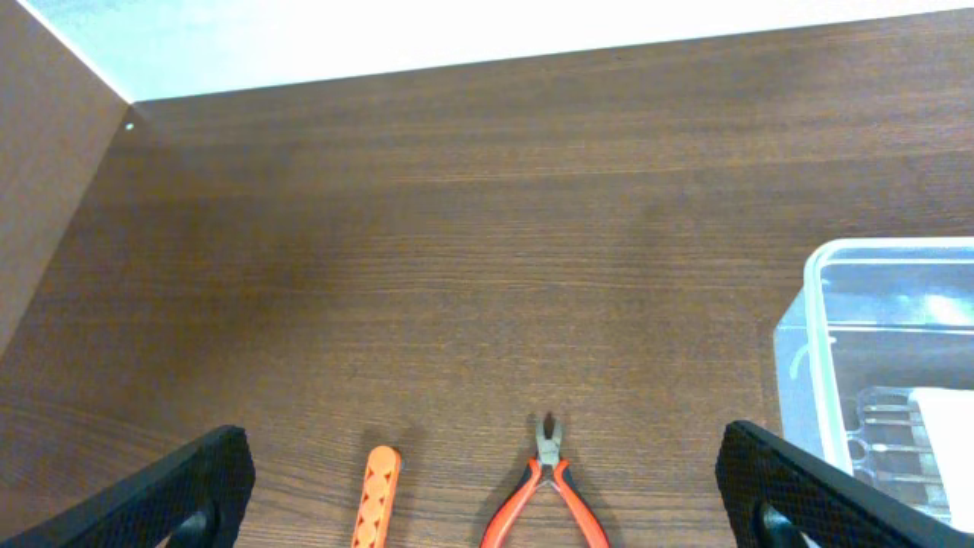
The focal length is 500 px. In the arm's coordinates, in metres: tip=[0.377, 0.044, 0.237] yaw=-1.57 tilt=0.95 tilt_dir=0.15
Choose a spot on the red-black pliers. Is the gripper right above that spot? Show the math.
Red-black pliers: pixel (542, 463)
Going straight down, the gripper lands at: (568, 505)
Error right in the image ≈ -0.015 m
Error up in the image ≈ 0.025 m
Image right, in the arm's axes = (cos(yaw), sin(yaw)) = (cos(-1.57), sin(-1.57)) = (0.001, -1.000)
Image up, in the arm's axes = (-sin(yaw), cos(yaw)) = (1.000, 0.001)
Move = error right × image right + error up × image up = -0.015 × (0.001, -1.000) + 0.025 × (1.000, 0.001) = (0.025, 0.015) m
Goal = tip + move = (0.377, 0.044) + (0.025, 0.015) = (0.402, 0.059) m
Length of the move = √(0.025² + 0.015²) = 0.029 m
Lined up (within 0.02 m)? 0.029 ≥ 0.02, so no
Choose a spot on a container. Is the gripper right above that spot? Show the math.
Container: pixel (874, 334)
Going straight down, the gripper lands at: (568, 505)
Error right in the image ≈ 0.202 m
Error up in the image ≈ 0.099 m
Image right, in the arm's axes = (cos(yaw), sin(yaw)) = (cos(-1.57), sin(-1.57)) = (0.001, -1.000)
Image up, in the arm's axes = (-sin(yaw), cos(yaw)) = (1.000, 0.001)
Move = error right × image right + error up × image up = 0.202 × (0.001, -1.000) + 0.099 × (1.000, 0.001) = (0.099, -0.202) m
Goal = tip + move = (0.377, 0.044) + (0.099, -0.202) = (0.476, -0.158) m
Length of the move = √(0.099² + (-0.202)²) = 0.225 m
Lined up (within 0.02 m)? 0.225 ≥ 0.02, so no
